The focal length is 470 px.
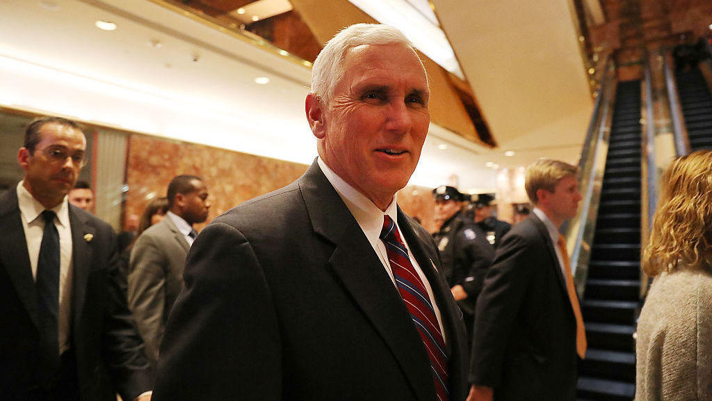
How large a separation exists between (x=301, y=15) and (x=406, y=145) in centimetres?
580

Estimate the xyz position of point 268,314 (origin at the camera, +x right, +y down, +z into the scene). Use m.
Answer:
(-0.17, 0.22, 0.89)

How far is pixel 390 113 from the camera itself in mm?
1126

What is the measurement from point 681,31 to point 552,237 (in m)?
15.1

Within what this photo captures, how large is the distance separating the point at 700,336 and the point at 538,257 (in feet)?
4.23

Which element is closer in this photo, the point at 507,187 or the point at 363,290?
the point at 363,290

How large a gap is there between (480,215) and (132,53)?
4841mm

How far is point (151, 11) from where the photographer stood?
499cm

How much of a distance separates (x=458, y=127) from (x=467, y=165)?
13.9 ft

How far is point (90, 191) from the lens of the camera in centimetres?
531

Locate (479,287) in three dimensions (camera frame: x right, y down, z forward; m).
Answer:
(1.11, 0.79, 4.24)

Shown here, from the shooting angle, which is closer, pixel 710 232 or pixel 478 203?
pixel 710 232

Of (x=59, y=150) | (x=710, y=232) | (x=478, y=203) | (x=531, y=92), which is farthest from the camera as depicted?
(x=531, y=92)

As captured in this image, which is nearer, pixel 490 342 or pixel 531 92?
pixel 490 342

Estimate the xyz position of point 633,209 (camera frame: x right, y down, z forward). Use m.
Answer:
(3.76, 0.12, 6.39)

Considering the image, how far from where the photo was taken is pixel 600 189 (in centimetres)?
641

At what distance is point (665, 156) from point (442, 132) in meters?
4.86

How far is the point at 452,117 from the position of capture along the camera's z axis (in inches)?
412

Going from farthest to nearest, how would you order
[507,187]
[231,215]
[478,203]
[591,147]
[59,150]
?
1. [507,187]
2. [591,147]
3. [478,203]
4. [59,150]
5. [231,215]

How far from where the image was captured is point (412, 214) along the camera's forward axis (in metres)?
12.9

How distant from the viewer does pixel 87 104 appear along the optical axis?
21.2 feet

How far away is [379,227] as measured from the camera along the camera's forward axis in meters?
1.20

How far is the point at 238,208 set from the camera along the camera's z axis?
3.31ft
